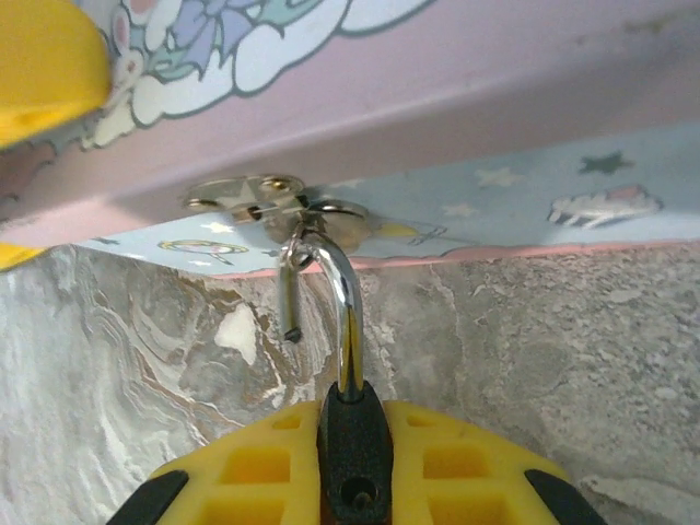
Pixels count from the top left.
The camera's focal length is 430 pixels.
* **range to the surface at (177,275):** 17.3 cm
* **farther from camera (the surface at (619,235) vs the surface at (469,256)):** the surface at (469,256)
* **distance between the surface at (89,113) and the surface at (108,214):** 1.8 cm
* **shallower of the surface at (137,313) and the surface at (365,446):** the surface at (365,446)
